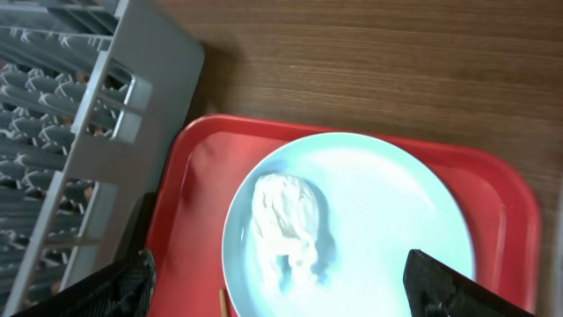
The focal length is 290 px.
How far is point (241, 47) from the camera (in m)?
0.299
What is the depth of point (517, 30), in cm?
23.1
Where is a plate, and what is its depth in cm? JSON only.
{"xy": [391, 212], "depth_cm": 22.2}
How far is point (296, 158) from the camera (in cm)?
24.4
